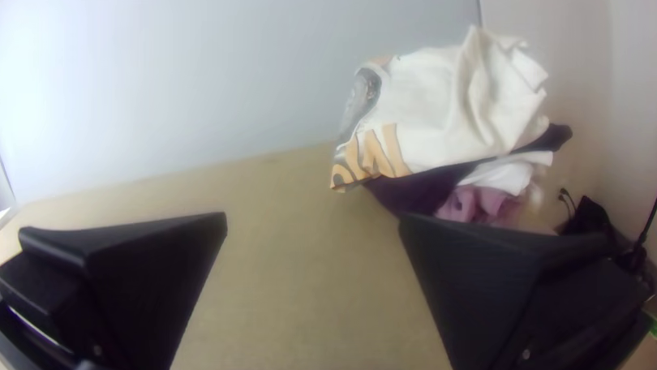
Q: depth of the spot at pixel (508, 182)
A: The camera is 25.3 centimeters from the spot at pixel (508, 182).
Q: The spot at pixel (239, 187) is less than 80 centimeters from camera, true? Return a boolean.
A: true
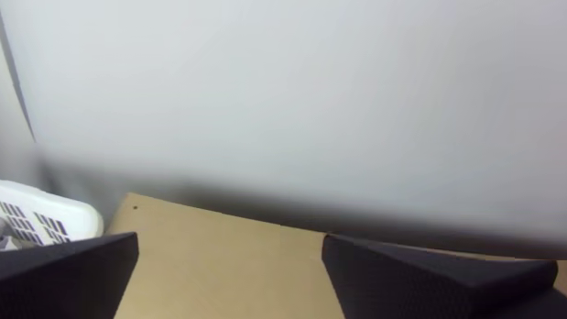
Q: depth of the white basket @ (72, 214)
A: The camera is 38.6 centimeters from the white basket @ (72, 214).
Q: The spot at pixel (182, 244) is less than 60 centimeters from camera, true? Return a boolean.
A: true
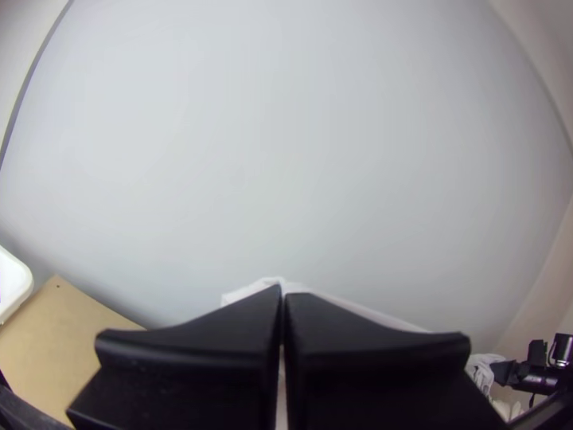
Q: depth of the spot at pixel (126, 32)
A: The camera is 41.8 centimeters from the spot at pixel (126, 32).
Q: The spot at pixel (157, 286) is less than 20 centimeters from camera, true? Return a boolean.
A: false
